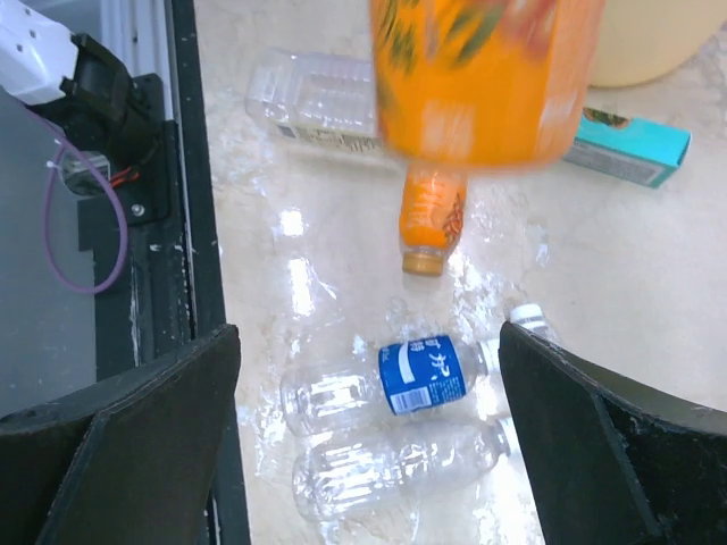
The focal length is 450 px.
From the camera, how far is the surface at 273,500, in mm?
Roughly 442 mm from the viewpoint.
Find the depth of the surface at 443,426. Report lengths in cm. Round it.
I'd estimate 40 cm.
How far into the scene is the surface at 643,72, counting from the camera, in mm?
That's 450 mm.
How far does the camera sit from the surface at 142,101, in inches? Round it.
That's 21 in.
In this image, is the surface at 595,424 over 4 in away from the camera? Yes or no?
No
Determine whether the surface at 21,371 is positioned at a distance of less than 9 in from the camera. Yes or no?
No
